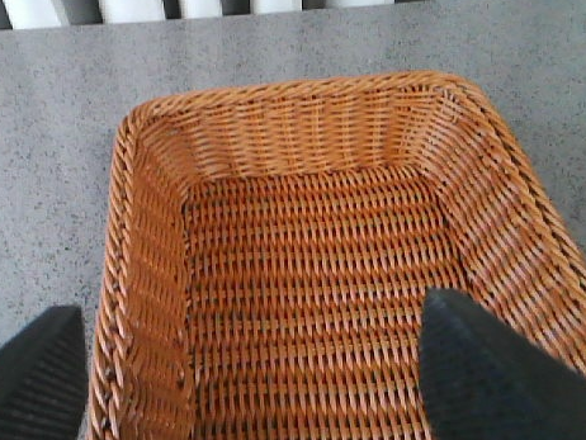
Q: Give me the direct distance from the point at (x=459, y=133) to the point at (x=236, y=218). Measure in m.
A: The estimated distance from the point at (x=236, y=218) to the point at (x=459, y=133) is 0.158 metres.
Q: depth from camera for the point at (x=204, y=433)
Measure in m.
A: The point at (x=204, y=433) is at a depth of 0.323 metres.
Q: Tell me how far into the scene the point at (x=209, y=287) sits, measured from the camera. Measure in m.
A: The point at (x=209, y=287) is at a depth of 0.379 metres.
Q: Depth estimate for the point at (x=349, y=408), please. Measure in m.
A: From the look of it, the point at (x=349, y=408) is 0.331 metres from the camera.
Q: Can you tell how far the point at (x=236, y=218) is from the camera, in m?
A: From the lens, the point at (x=236, y=218) is about 0.416 metres away.
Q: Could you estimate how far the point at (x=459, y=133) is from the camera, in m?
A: The estimated depth of the point at (x=459, y=133) from the camera is 0.414 metres.
